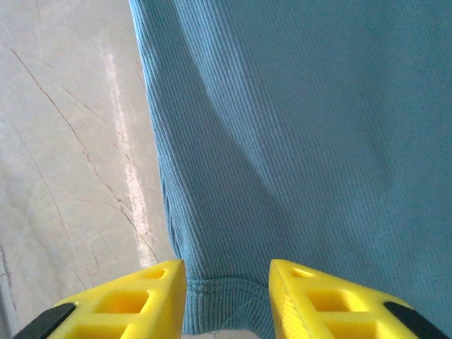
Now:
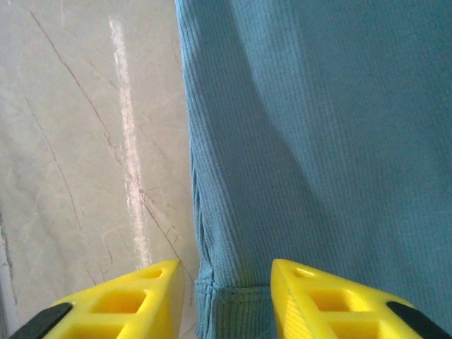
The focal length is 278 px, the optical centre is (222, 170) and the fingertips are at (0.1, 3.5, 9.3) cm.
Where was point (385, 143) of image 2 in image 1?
[327, 143]
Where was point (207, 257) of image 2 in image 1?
[179, 255]
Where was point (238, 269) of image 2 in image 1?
[203, 263]
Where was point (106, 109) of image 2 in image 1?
[84, 130]
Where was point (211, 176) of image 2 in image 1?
[176, 183]
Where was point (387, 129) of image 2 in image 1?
[328, 131]
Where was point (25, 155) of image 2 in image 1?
[15, 175]
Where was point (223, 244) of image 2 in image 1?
[190, 241]
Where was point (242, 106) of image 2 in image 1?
[199, 120]
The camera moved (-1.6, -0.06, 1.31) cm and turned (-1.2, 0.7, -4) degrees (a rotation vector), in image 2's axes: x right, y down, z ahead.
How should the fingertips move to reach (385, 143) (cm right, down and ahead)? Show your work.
Match in image 1: (327, 143)
Lens distortion: small
With the camera's turn undone = (327, 143) rotated by (1.2, -0.7, 4) degrees = (325, 145)
Parallax in x = 325 - 385 = -60 px
Pixels from centre = 325 - 222 = 103 px
Depth = (focal length * move right - pixels from centre * move ahead) / parallax = (278 * (-1.6) - 103 * 1.31) / (-60) = (-444.8 - 134.93) / (-60) = -579.73 / (-60) = 9.7 cm
Right of the camera = (x - centre x) * depth / focal length = (385 - 222) * 9.7 / 278 = 5.7 cm
Down from the camera = (y - centre y) * depth / focal length = (143 - 170) * 9.7 / 278 = -0.9 cm
Offset = (right, down, depth) - fingertips = (5.7, -0.9, 9.7) - (0.1, 3.5, 9.3) = (5.6, -4.4, 0.4) cm
Between the fingers? no
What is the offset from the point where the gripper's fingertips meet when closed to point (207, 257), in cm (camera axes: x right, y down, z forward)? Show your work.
Match in image 1: (179, 255)
Lens distortion: small
With the camera's turn undone = (179, 255) rotated by (1.2, -0.7, 4) degrees = (170, 246)
Parallax in x = 170 - 207 = -37 px
Pixels from centre = 170 - 222 = -52 px
Depth = (focal length * move right - pixels from centre * move ahead) / parallax = (278 * (-1.6) - (-52) * 1.31) / (-37) = (-444.8 - (-68.12)) / (-37) = -376.68 / (-37) = 10.2 cm
Right of the camera = (x - centre x) * depth / focal length = (207 - 222) * 10.2 / 278 = -0.6 cm
Down from the camera = (y - centre y) * depth / focal length = (257 - 170) * 10.2 / 278 = 3.2 cm
Offset = (right, down, depth) - fingertips = (-0.6, 3.2, 10.2) - (0.1, 3.5, 9.3) = (-0.7, -0.3, 0.9) cm
Between the fingers? maybe
